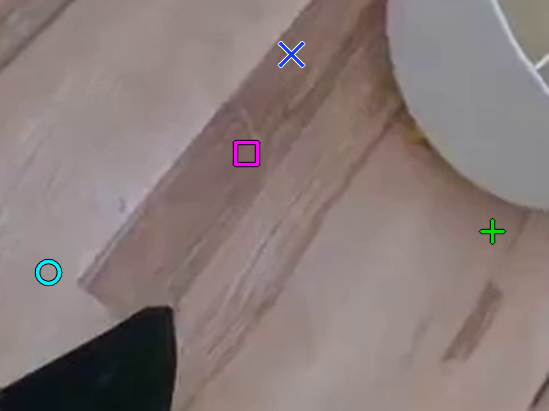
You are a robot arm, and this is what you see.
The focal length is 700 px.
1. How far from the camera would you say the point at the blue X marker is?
The depth is 29.3cm.
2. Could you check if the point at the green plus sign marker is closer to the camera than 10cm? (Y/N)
N
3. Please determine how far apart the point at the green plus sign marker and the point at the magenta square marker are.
Somewhere around 11.3cm.
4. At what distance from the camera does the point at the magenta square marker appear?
Roughly 28.0cm.
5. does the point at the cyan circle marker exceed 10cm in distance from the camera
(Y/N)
Y
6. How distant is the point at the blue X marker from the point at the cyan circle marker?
Somewhere around 13.0cm.
